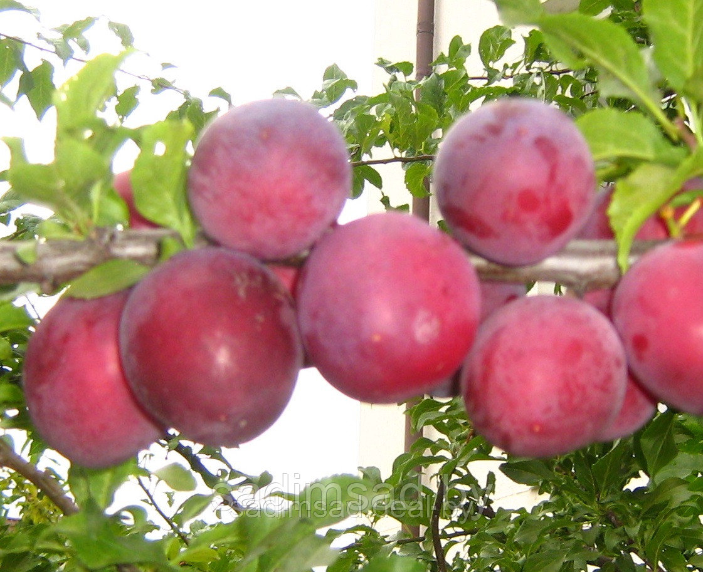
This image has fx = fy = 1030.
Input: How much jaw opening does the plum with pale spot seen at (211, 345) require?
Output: In reality, the plum with pale spot seen at (211, 345) is 4.1 cm wide.
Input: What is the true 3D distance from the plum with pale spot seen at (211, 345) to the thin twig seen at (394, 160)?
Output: The real-world distance between the plum with pale spot seen at (211, 345) and the thin twig seen at (394, 160) is approximately 26.9 cm.
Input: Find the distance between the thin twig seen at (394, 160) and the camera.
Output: The thin twig seen at (394, 160) lies at roughly 46.4 cm from the camera.
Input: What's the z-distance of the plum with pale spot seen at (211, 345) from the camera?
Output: In camera coordinates, the plum with pale spot seen at (211, 345) has a depth of 20.8 cm.
